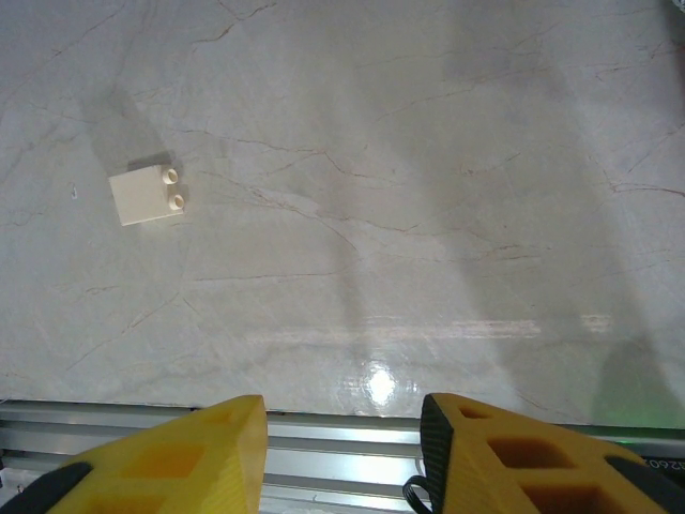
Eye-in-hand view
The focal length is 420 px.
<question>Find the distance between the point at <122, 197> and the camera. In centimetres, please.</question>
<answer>Around 26.4 centimetres.</answer>
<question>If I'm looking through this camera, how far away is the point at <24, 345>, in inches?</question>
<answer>Roughly 13.7 inches.</answer>
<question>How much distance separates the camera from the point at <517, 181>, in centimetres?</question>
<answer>Maybe 20.6 centimetres.</answer>
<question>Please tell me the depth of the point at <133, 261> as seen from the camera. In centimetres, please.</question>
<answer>The depth is 29.2 centimetres.</answer>
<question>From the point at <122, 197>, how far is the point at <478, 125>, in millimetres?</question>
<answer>Estimated: 215 millimetres.</answer>
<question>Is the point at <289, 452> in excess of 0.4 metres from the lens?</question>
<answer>no</answer>
